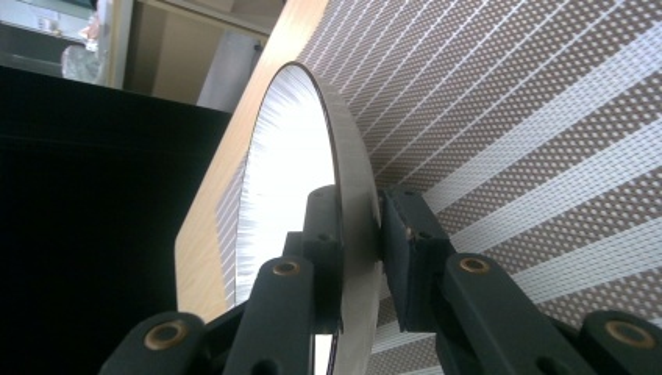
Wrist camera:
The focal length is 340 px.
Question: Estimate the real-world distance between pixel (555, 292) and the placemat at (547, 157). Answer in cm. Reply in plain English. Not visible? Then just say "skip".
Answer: roughly 4.5 centimetres

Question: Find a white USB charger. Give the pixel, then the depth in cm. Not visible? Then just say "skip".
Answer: skip

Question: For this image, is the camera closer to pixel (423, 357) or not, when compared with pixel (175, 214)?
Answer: Yep

